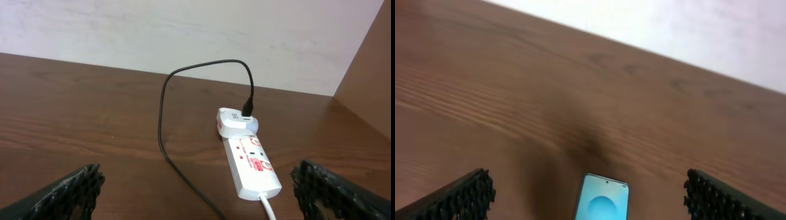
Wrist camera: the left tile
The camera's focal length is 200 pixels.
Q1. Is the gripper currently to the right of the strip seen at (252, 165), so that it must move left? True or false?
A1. false

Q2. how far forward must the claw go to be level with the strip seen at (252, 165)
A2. 163 millimeters

